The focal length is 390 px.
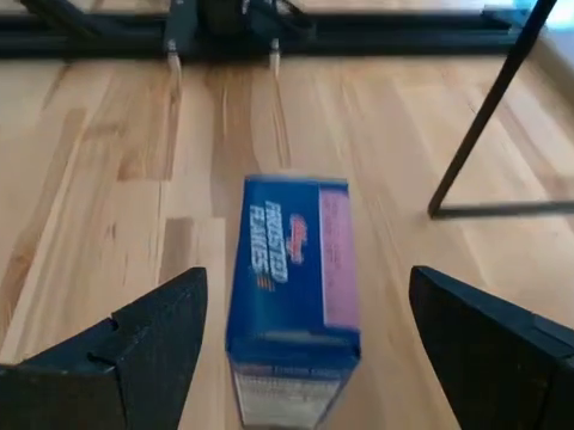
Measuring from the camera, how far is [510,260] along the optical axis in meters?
0.28

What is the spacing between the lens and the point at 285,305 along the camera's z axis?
0.388ft

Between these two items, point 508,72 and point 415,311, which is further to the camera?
point 508,72

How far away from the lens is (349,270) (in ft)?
0.42

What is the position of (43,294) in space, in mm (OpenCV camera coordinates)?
(-158, 52, 246)

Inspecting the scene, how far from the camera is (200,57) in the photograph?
0.41 metres

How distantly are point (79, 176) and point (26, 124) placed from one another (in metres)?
0.09

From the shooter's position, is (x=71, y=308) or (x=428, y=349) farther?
(x=71, y=308)

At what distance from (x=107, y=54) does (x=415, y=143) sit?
33.7cm

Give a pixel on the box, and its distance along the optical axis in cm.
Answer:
(293, 277), 12.4 cm

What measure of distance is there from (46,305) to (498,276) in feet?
1.00

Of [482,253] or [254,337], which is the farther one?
[482,253]

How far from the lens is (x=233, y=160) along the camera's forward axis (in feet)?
1.09

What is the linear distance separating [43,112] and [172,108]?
12.0 centimetres

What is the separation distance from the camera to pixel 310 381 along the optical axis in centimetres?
12.8

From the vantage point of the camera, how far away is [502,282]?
0.27 metres

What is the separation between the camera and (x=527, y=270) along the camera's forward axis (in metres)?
0.28

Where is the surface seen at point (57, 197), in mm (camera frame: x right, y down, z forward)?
(-179, -14, 296)
